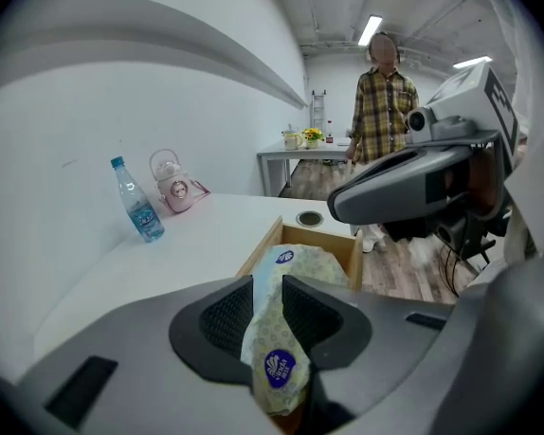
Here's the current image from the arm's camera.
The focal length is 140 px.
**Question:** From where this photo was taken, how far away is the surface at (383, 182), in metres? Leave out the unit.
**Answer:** 0.070

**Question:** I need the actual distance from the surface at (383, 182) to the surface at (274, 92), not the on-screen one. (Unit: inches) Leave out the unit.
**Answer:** 76.3

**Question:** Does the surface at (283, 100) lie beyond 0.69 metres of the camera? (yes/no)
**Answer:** yes

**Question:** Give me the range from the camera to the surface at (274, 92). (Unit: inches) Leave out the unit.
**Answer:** 53.0

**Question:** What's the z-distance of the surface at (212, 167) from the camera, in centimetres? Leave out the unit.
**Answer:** 70.4

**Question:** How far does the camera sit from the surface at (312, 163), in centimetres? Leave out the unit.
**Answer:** 304.6

